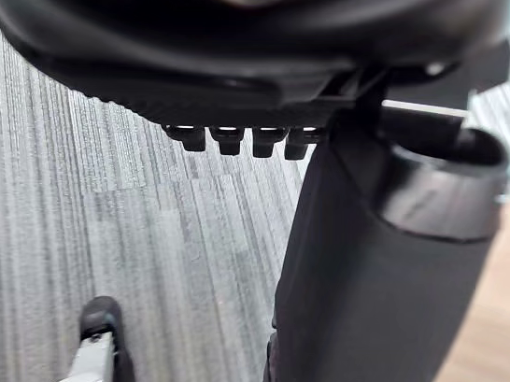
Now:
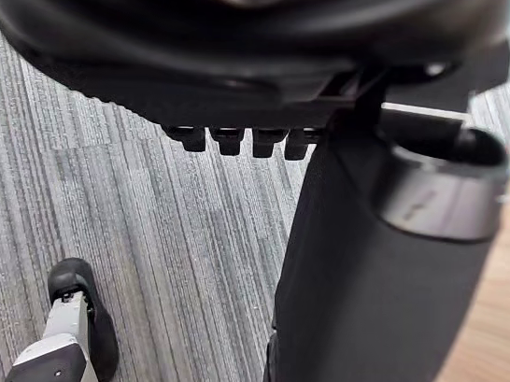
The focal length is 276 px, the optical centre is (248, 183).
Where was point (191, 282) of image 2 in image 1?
[215, 327]
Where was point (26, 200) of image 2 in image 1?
[65, 239]
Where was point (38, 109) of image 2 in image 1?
[83, 156]
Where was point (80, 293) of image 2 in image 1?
[109, 334]
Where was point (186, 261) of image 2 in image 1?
[211, 305]
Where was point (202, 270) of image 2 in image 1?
[226, 314]
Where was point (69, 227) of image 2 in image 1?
[102, 266]
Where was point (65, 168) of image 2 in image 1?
[103, 209]
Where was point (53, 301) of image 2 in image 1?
[82, 340]
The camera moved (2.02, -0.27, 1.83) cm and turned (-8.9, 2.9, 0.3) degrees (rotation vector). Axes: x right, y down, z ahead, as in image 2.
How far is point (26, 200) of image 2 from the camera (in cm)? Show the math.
In image 1: (65, 239)
Lens distortion: small
Corrected for the turn = (65, 239) rotated by (8.9, -2.9, -0.3) degrees = (48, 198)
Parallax in x = 48 − 26 = 22 px
Pixels from centre = 48 − 248 = -200 px
Depth = (focal length × move right − pixels from centre × move ahead) / parallax = (276 × 2.02 − (-200) × 1.83) / 22 = (557.52 − (-366)) / 22 = 923.52 / 22 = 42.0 cm
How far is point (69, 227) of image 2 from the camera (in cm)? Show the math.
In image 1: (102, 266)
Lens distortion: small
Corrected for the turn = (102, 266) rotated by (8.9, -2.9, -0.3) degrees = (89, 223)
Parallax in x = 89 − 69 = 20 px
Pixels from centre = 89 − 248 = -159 px
Depth = (focal length × move right − pixels from centre × move ahead) / parallax = (276 × 2.02 − (-159) × 1.83) / 20 = (557.52 − (-290.97)) / 20 = 848.49 / 20 = 42.4 cm
